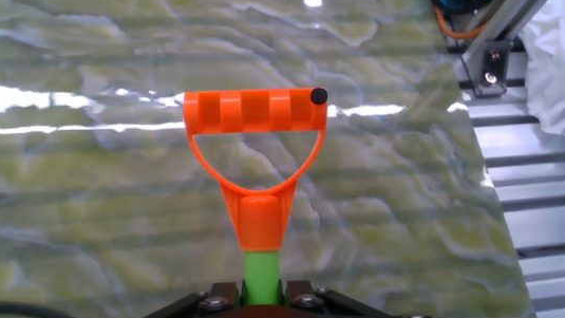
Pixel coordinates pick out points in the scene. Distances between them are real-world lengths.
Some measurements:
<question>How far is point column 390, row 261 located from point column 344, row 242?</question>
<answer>About 3.7 cm.</answer>
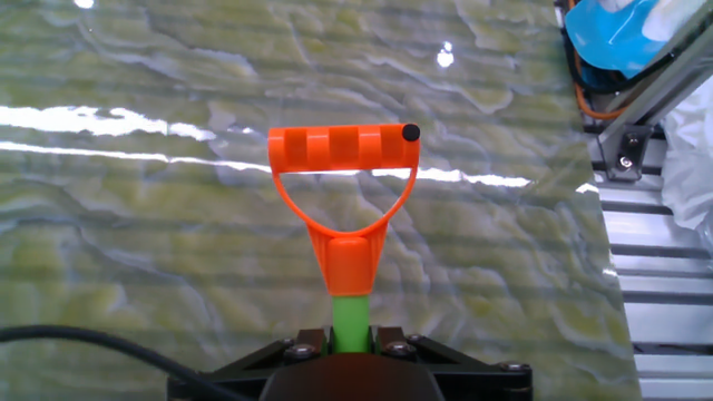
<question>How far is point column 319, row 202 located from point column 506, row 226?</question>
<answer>About 15.4 cm.</answer>
